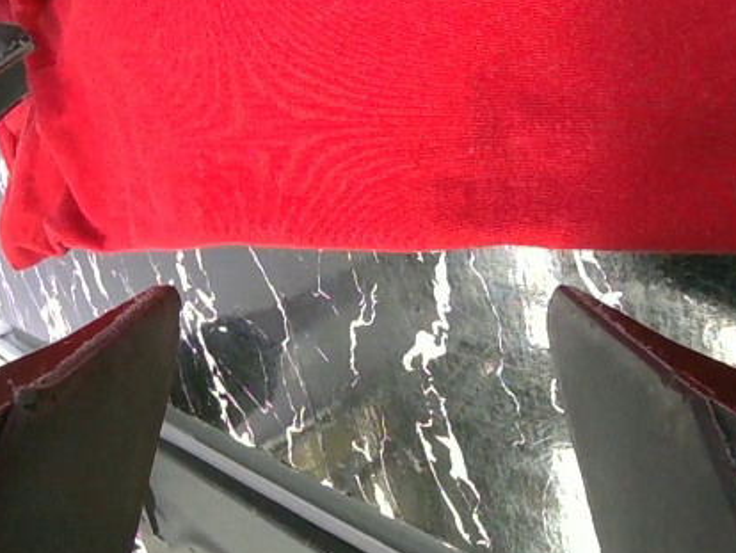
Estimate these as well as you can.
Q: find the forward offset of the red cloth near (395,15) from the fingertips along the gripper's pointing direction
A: 7.3 centimeters
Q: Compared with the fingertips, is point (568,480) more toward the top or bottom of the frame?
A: Bottom
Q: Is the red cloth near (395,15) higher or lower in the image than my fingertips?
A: Higher
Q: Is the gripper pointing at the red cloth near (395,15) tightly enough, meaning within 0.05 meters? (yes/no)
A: Yes
